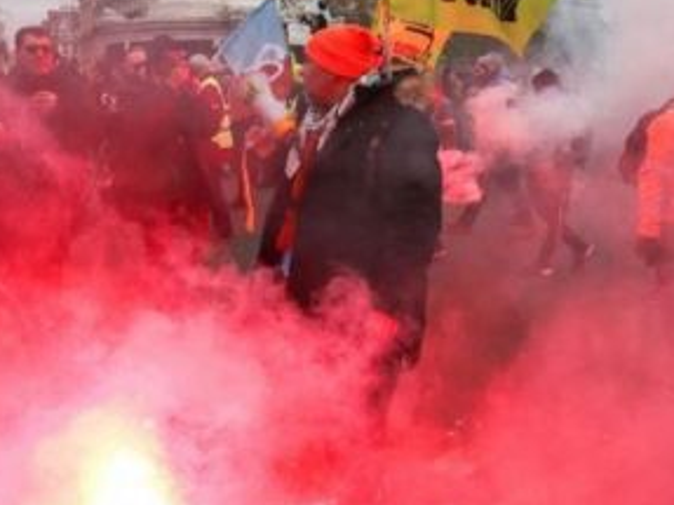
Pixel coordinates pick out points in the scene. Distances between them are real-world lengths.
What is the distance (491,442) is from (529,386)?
99 cm

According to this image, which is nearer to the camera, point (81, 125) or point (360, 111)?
point (360, 111)

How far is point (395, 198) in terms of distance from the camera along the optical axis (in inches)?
138

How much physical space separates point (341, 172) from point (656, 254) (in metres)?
2.37

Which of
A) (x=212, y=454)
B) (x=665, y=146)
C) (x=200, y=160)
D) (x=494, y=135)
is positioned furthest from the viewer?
(x=494, y=135)

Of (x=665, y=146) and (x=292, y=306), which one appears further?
(x=665, y=146)

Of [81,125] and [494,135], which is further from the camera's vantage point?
[494,135]

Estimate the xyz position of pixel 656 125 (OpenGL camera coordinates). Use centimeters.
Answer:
(176, 71, -505)

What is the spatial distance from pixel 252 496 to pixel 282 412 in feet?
1.26

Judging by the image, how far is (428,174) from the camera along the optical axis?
3.50m

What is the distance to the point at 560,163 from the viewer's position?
9301 mm

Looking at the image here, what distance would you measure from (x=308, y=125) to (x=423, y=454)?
1.77 meters

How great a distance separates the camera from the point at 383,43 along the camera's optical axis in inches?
157

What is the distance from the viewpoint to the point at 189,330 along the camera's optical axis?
4229mm

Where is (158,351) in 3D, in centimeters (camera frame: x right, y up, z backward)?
(-78, -42, -401)

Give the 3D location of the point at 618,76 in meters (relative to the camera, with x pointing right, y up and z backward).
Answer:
(2.21, 1.39, -7.18)

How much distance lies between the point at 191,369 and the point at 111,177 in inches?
112

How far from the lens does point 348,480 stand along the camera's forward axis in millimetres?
3812

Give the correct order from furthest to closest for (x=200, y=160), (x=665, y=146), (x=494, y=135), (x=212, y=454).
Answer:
1. (x=494, y=135)
2. (x=200, y=160)
3. (x=665, y=146)
4. (x=212, y=454)

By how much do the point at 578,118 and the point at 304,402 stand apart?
6.67m

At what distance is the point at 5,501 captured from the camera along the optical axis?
2993 millimetres

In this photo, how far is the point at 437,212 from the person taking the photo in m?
3.59

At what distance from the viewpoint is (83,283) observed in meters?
6.32
